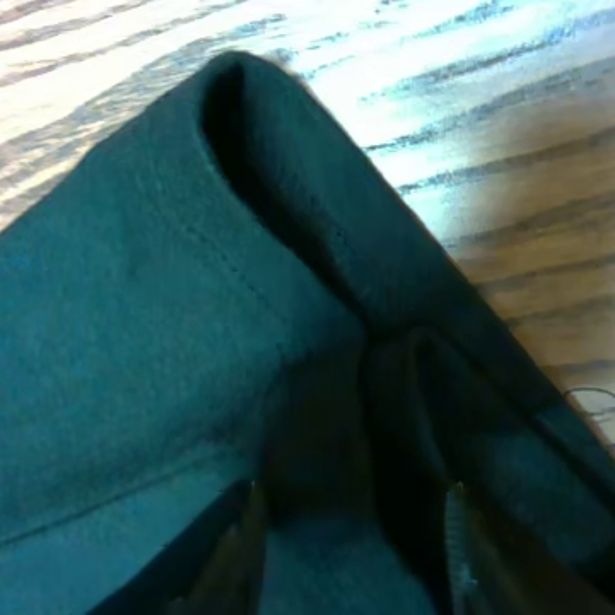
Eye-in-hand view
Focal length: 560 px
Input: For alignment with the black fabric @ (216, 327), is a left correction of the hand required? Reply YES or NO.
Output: YES
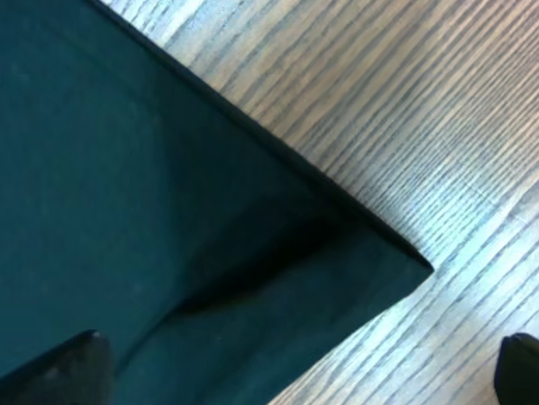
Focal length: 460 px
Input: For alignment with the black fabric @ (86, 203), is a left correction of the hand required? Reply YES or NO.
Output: YES
